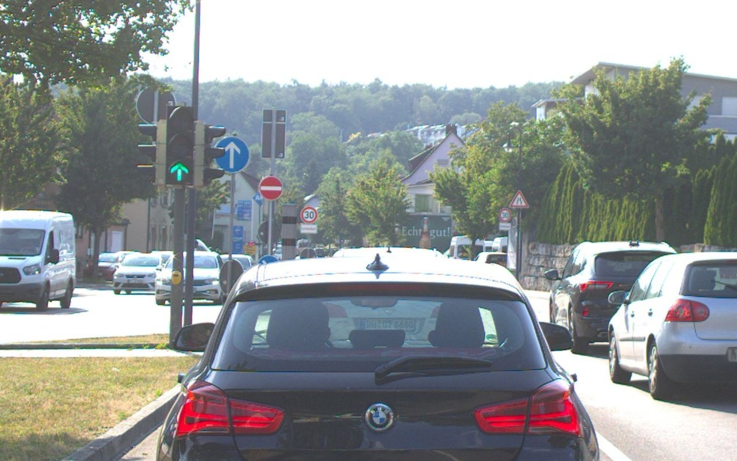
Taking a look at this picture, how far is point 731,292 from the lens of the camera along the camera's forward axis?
1826 centimetres

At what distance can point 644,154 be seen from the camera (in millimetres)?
59948

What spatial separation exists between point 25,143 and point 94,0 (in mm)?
60625

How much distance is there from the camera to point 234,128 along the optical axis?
91.7ft

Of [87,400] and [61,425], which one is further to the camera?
[87,400]

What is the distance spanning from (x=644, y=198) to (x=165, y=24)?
51.7 meters

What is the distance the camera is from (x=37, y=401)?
1680 centimetres

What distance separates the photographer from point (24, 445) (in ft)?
42.9

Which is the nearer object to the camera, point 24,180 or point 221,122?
point 221,122

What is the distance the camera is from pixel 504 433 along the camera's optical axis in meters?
6.98

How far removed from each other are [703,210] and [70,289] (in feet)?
80.4

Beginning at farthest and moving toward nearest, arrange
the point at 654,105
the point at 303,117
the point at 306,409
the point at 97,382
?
the point at 654,105 → the point at 303,117 → the point at 97,382 → the point at 306,409

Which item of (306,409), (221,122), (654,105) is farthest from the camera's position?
(654,105)

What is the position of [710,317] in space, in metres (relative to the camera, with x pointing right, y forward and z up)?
(3.21, 18.19, -0.81)

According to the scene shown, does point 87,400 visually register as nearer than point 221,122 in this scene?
Yes

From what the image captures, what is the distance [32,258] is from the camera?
153ft

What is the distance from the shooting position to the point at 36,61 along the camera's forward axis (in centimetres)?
1703

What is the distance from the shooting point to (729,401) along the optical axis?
18853 mm

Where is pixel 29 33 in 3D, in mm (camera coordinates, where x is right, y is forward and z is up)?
(-2717, 15536, 1569)

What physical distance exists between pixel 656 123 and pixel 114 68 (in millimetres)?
44592

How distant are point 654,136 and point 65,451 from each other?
4854cm

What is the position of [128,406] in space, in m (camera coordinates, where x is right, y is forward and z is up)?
(-2.02, 16.27, -1.47)

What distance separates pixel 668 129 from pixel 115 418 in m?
46.8
